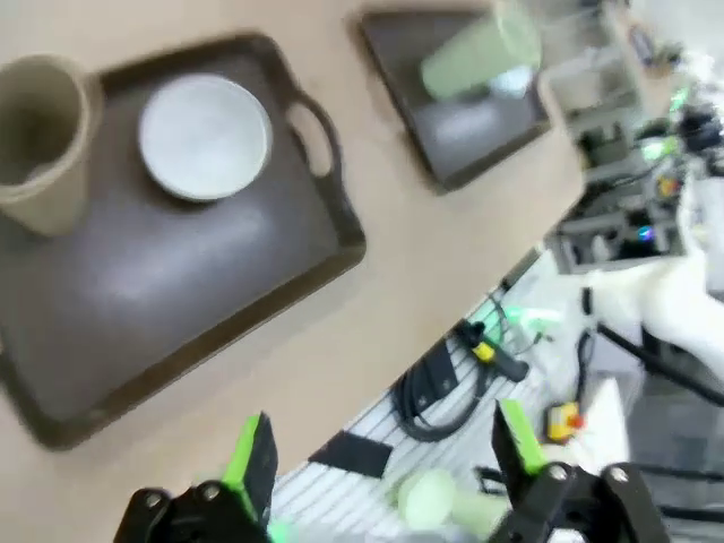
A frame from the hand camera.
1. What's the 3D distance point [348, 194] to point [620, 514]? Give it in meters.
Close to 0.429m.
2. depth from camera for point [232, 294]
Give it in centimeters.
It's 38.1cm away.
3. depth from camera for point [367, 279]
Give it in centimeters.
I'd say 47.1cm.
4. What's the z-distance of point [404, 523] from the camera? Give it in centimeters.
The depth is 64.8cm.
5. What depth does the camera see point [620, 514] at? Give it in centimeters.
About 7.1cm from the camera.
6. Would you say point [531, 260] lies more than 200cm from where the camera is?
no
